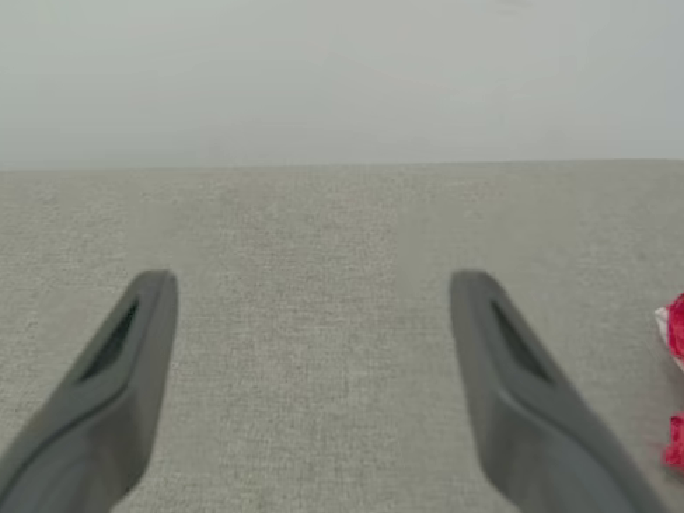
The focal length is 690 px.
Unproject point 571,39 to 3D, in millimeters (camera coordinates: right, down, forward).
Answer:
(205, -195, 624)

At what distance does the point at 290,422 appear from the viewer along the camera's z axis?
0.277 metres

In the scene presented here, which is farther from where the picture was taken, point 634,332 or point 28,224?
point 28,224

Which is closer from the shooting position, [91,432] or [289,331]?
[91,432]

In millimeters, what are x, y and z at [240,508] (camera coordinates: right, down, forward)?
(-37, 91, 246)

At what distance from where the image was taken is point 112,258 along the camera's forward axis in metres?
0.383

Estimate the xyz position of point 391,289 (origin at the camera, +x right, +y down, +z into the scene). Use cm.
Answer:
(2.5, 1.7, 35.4)

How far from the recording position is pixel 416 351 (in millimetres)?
314

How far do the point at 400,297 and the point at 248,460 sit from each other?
122 millimetres

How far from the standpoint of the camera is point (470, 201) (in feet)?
1.439

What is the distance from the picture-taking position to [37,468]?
7.1 cm

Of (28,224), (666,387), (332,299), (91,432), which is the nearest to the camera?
(91,432)

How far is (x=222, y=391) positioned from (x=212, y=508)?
57 millimetres

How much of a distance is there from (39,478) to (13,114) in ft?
2.242

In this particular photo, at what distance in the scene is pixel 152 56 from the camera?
2.071 feet

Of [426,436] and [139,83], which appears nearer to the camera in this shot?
[426,436]

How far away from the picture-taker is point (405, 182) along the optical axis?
0.467 meters

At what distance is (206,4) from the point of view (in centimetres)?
60.6

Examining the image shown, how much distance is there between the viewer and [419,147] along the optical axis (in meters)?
0.680

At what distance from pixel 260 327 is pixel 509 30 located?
0.422m

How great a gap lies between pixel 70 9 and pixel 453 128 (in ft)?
1.227

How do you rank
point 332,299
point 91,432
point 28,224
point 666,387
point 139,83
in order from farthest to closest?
point 139,83, point 28,224, point 332,299, point 666,387, point 91,432

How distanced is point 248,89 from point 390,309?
0.377 metres
